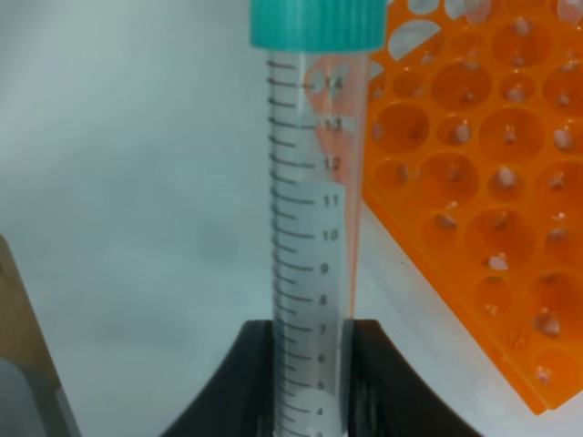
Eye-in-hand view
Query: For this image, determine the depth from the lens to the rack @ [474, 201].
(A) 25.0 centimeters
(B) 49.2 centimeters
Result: (A) 25.0 centimeters
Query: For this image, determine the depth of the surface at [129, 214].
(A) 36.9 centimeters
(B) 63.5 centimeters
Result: (A) 36.9 centimeters
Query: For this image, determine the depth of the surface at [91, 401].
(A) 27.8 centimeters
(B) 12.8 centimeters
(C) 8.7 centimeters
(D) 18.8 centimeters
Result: (C) 8.7 centimeters
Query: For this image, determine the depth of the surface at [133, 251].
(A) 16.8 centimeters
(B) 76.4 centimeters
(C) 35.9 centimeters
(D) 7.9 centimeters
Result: (C) 35.9 centimeters
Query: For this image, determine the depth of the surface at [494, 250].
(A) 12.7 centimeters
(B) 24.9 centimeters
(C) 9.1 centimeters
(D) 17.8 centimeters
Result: (B) 24.9 centimeters
